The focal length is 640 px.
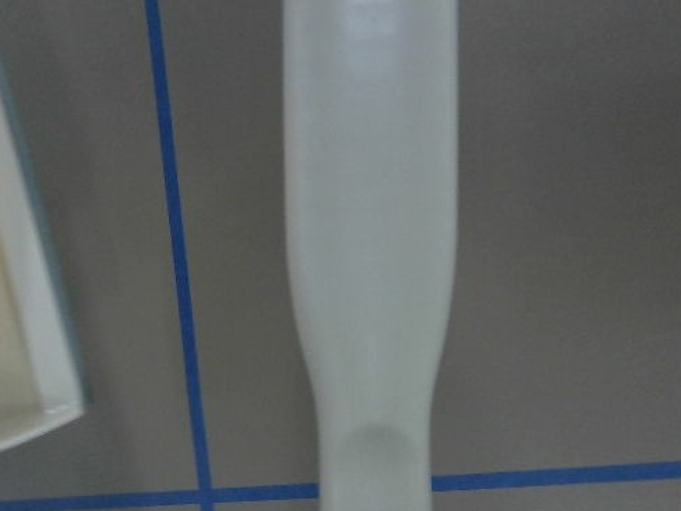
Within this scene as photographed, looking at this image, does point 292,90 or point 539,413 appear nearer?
point 292,90

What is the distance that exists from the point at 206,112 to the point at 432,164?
0.331 metres

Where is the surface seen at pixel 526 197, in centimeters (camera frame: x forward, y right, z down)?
(40.1, 11.5, -3.6)

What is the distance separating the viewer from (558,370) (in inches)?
15.76

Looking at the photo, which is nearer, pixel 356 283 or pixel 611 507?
pixel 356 283

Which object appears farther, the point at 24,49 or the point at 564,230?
the point at 24,49

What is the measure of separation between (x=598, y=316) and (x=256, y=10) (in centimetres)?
29.1

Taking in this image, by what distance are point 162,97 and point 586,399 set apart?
0.336m

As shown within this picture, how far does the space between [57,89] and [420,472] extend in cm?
41.5

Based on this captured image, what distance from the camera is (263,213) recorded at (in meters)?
0.424

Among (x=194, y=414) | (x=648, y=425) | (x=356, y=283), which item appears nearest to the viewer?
(x=356, y=283)

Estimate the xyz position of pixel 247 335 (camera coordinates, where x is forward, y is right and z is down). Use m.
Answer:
(0.427, -0.063, 0.054)

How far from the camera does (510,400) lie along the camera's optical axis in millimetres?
404

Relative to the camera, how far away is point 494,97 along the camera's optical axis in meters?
0.404

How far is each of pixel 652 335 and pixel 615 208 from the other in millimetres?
80

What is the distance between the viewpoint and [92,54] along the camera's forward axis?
0.439m

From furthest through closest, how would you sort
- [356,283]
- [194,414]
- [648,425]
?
[194,414] → [648,425] → [356,283]

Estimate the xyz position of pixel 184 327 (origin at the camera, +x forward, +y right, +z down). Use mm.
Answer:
(432, -106, 49)

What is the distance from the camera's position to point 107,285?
43.8 centimetres

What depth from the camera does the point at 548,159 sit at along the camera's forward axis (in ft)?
1.311

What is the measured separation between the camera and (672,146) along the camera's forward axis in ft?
1.282

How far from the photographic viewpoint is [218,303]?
0.429 metres

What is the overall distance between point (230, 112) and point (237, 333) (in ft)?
0.482
